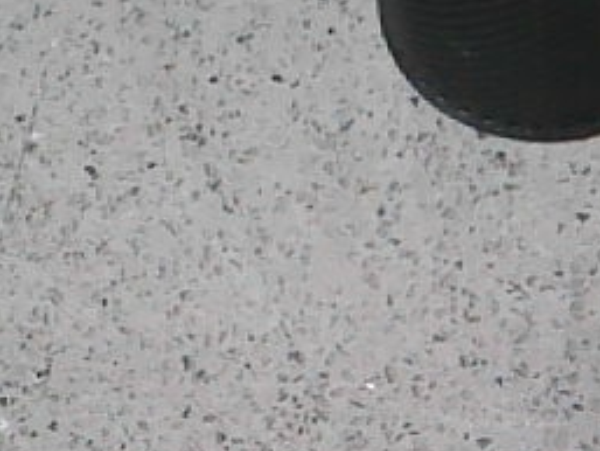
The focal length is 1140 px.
lens-to-pixel (580, 302) distance: 23.8 centimetres
measured distance pixel (580, 302) to pixel (26, 377): 12.3 centimetres
pixel (26, 377) distance from viewpoint: 25.9 centimetres
viewer distance to pixel (190, 323): 25.6 centimetres
depth to pixel (8, 421): 25.6 centimetres
Euclidean pixel (325, 300)–pixel (176, 382): 3.7 centimetres
